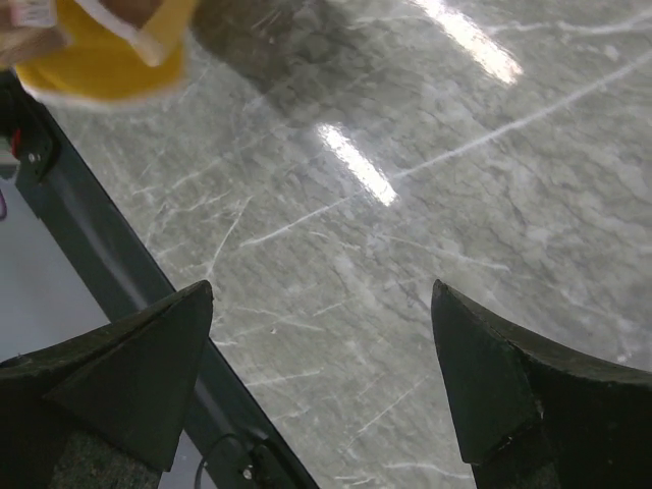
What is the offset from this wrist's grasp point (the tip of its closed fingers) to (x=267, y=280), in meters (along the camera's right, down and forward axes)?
(-0.054, 0.016, 0.208)

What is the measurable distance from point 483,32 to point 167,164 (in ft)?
0.987

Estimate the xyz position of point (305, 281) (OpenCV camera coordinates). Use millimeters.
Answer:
(-24, 33, 338)

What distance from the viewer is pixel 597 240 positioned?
0.234 m

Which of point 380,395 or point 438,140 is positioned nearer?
point 438,140

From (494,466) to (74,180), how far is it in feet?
1.722

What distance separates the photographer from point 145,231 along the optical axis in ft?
1.401

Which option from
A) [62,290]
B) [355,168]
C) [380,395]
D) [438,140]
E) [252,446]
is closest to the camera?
[438,140]

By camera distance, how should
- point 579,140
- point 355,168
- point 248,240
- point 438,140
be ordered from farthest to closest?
point 248,240
point 355,168
point 438,140
point 579,140

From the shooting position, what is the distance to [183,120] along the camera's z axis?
0.373 meters

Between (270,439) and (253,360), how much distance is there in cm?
8.2

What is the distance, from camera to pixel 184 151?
379mm

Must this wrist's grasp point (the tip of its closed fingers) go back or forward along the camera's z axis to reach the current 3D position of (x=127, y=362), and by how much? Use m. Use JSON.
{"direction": "back", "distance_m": 0.060}

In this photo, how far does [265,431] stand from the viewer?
39.0 centimetres

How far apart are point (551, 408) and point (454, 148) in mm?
222

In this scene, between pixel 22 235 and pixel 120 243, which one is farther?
pixel 22 235

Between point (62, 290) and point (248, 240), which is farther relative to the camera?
point (62, 290)

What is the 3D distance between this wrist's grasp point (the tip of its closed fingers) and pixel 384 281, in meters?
0.161

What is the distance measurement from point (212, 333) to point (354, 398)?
160mm

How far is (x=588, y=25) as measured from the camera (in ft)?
0.720

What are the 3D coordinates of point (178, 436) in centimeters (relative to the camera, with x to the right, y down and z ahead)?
(-4.6, 5.8, 11.9)

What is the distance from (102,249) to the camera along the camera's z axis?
1.509ft

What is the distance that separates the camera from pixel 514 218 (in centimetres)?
25.4

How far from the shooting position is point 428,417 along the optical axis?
0.306 meters

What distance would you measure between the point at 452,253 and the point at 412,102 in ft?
0.350

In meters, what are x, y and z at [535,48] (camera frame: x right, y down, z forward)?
(0.118, -0.114, 0.233)

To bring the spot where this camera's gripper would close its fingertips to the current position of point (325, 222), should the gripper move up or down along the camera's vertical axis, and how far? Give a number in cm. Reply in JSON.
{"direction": "up", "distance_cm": 3.4}
